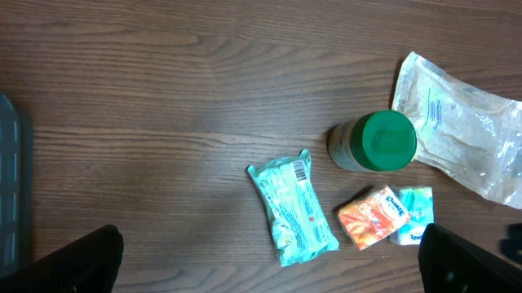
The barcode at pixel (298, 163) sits 32.2 cm from the camera.
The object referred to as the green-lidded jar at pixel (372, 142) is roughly 9.7 cm long.
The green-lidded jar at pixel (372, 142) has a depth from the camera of 27.5 cm.
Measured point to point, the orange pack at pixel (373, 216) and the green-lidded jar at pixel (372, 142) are 10.4 cm apart.
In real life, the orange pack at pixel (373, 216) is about 7.5 cm long.
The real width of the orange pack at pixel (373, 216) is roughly 5.3 cm.
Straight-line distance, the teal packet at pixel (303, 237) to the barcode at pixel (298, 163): 8.6 cm.
